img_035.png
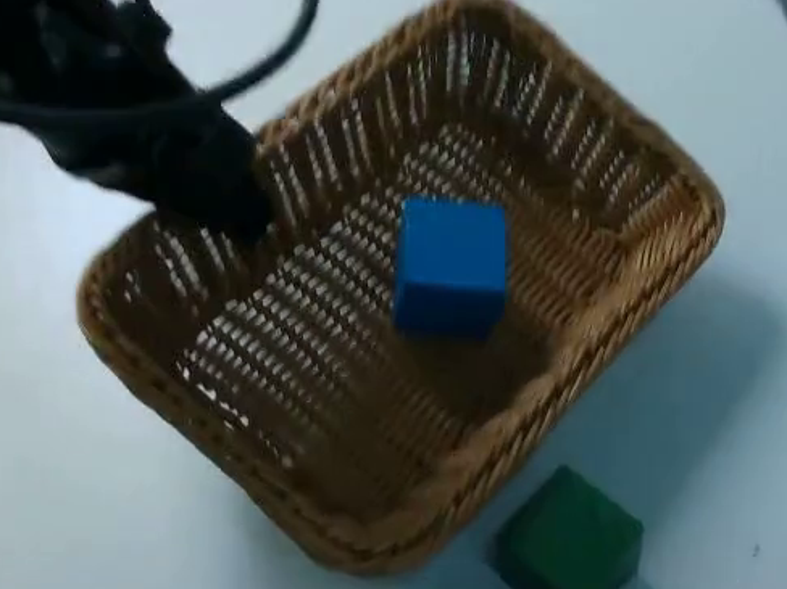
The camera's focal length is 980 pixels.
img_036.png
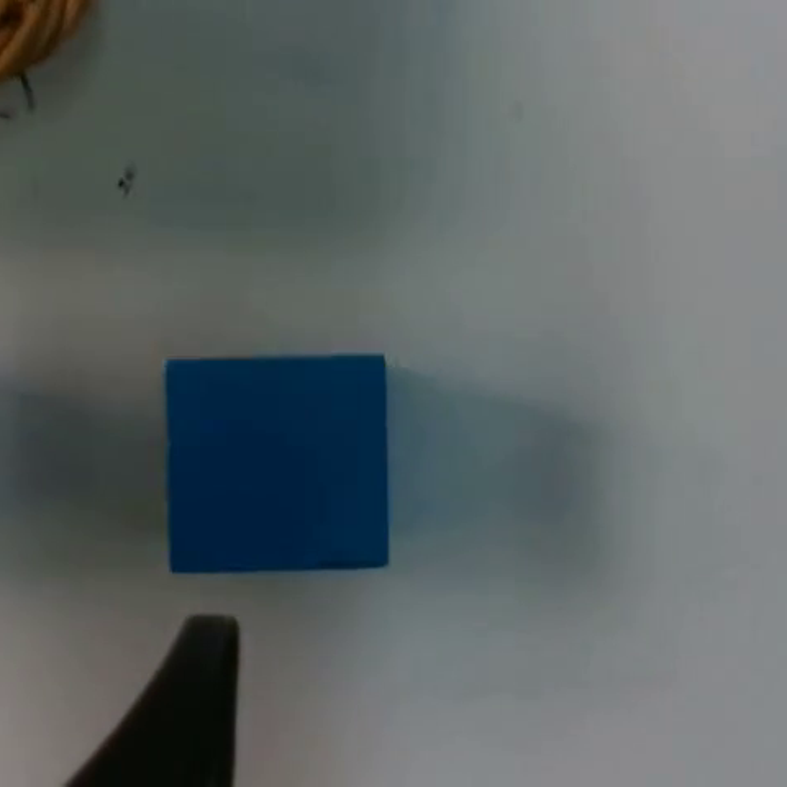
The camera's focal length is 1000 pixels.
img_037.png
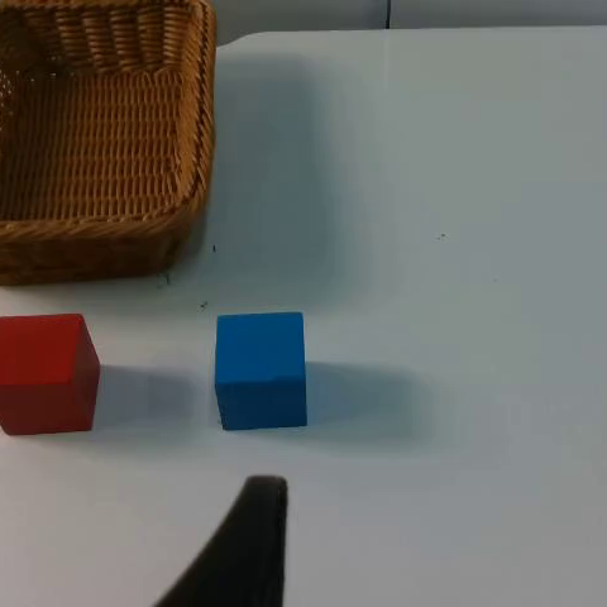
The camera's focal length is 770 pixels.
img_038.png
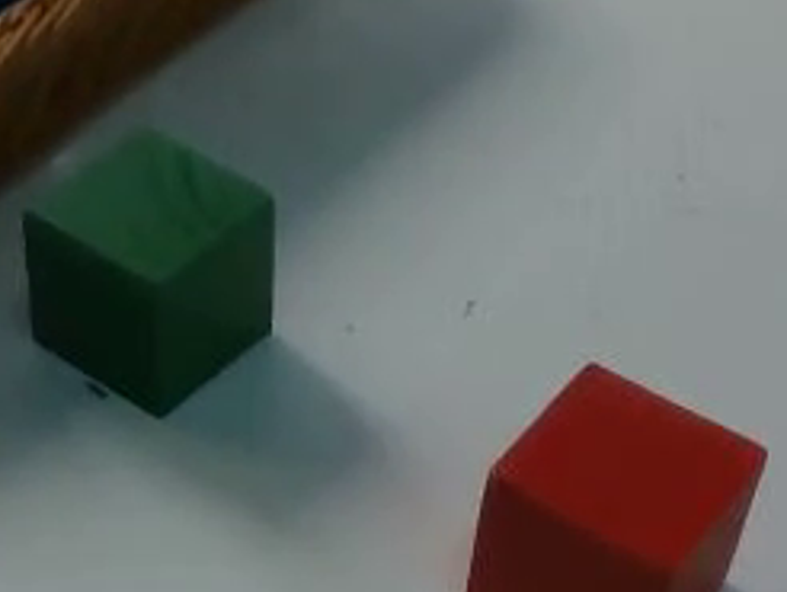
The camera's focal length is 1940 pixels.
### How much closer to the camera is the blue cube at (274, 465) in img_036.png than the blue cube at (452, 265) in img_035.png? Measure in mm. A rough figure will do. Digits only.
279

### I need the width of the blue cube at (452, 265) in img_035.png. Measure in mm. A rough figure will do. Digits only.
57

